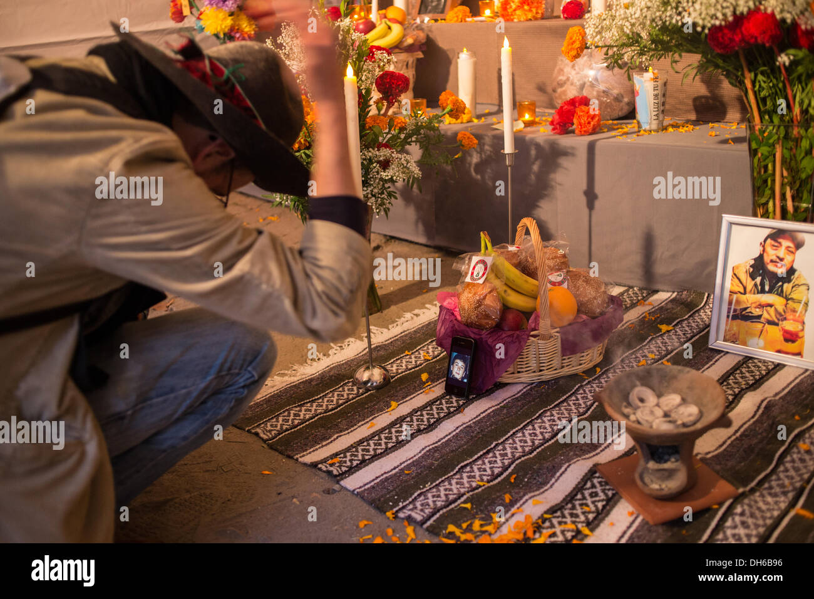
Judge whether the terracotta base plate lies more than 0.73 m away from the camera. Write 1 for yes and 0 for no. 1
Judge whether the white candle at <353, 125> lies more than 3 m away from the camera. Write 1 for yes and 0 for no. 0
Judge whether the metal candle holder at <509, 167> lies more than 4 m away from the camera. Write 1 for yes and 0 for no. 0
Judge whether the man's wide-brimmed hat lies more than 4 m away from the camera. Write 1 for yes and 0 for no. 0
Judge whether the point at <58, 247> lies more than 0.7 m away from the camera. Write 1 for yes and 0 for no. 1
Judge whether the banana bunch at <510, 281> lies more than 5 m away from the camera. Write 1 for yes and 0 for no. 0
Could you check which is nearer to the camera, the wicker basket at <545, 338> or the point at <471, 197>? the wicker basket at <545, 338>
Give the depth of the point at <441, 467> relative to the camera. 1.96 m
